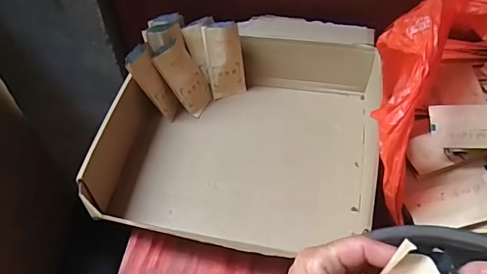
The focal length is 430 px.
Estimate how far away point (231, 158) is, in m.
0.536
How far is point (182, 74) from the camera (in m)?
0.611
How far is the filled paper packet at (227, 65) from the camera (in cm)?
63.8
